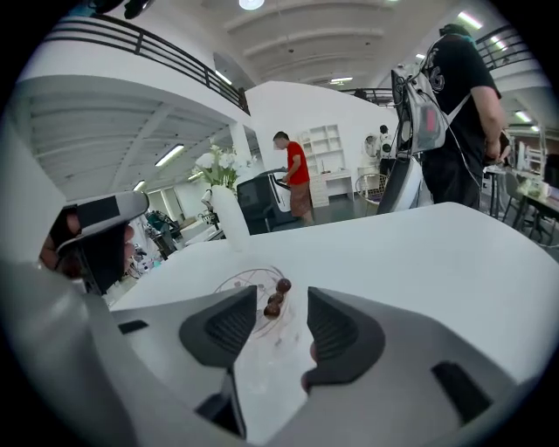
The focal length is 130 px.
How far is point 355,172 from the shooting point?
3.162 metres

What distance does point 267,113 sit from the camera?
3.073m

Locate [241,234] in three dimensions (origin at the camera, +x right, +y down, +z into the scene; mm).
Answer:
(-123, 35, 393)

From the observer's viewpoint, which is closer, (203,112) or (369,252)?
(369,252)

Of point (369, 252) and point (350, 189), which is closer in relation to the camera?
point (369, 252)

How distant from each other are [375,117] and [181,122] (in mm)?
4669

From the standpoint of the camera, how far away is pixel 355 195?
11.236 feet

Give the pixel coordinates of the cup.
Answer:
(243, 281)

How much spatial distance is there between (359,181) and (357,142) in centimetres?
102.7

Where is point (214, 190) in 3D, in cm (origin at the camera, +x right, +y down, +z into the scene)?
(-18.6, -8.9, 33.7)

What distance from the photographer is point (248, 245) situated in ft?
1.351

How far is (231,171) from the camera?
0.332 m

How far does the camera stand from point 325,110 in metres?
2.715

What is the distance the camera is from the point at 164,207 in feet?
17.364

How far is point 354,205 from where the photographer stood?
9.188 feet

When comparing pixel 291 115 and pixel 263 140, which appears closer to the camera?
pixel 291 115

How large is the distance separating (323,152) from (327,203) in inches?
53.33

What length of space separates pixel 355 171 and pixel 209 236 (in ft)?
12.053
